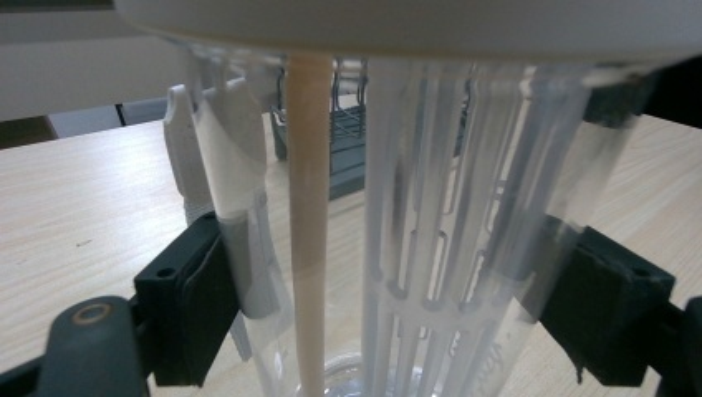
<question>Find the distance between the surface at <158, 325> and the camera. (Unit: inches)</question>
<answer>2.6</answer>
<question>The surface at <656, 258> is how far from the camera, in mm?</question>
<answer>239</answer>
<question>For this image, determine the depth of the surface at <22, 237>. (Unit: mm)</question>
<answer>239</answer>
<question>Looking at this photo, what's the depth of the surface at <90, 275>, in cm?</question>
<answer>21.3</answer>
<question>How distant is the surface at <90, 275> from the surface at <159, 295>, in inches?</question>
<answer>7.6</answer>
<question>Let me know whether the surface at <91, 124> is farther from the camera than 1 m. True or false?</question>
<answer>true</answer>
